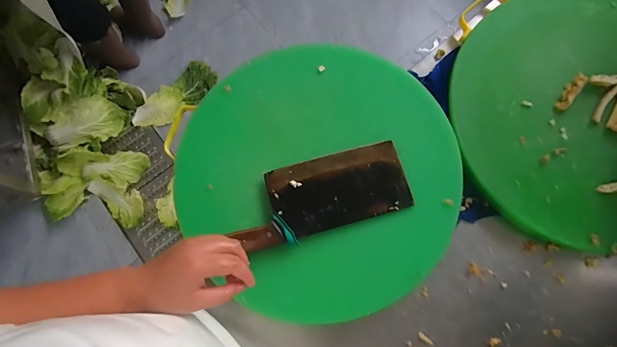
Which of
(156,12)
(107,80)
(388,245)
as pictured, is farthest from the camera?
(156,12)

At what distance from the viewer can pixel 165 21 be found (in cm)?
165.1

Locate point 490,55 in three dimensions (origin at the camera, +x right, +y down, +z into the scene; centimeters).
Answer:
(28.6, -18.4, 57.0)

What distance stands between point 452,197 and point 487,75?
209 millimetres

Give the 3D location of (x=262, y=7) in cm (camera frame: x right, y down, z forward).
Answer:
(-21.5, -78.6, 171.8)

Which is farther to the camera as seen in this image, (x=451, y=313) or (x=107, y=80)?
(x=107, y=80)

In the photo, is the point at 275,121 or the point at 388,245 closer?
the point at 388,245

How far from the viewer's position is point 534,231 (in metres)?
0.510

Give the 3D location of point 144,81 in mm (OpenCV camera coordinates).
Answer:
(-736, -412, 1632)

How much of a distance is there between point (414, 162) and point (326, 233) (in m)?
0.163

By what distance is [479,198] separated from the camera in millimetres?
541

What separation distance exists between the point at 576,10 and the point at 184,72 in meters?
1.414

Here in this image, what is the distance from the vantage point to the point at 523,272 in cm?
52.3

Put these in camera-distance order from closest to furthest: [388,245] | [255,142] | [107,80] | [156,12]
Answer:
[388,245] < [255,142] < [107,80] < [156,12]

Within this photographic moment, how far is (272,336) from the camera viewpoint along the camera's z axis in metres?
0.530

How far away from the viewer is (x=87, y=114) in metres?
1.356

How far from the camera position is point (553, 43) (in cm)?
56.0

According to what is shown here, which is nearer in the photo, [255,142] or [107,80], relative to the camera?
[255,142]

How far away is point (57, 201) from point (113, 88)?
47.7 centimetres

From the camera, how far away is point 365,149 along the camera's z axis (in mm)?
533

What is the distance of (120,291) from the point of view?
1.167ft

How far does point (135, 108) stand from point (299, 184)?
4.209ft

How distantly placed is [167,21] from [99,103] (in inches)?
21.59
